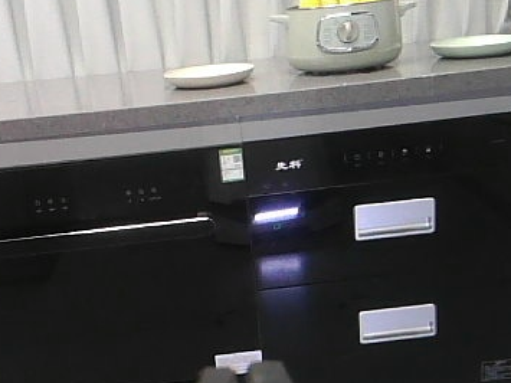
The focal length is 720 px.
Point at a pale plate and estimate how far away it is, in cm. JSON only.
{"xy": [209, 74], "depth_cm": 157.3}
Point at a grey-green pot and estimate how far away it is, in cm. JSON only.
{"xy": [341, 39], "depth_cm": 140.8}
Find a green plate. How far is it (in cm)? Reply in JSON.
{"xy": [478, 45], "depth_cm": 147.0}
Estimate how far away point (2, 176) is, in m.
1.352
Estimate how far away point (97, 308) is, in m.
1.451
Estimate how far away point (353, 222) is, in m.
1.439
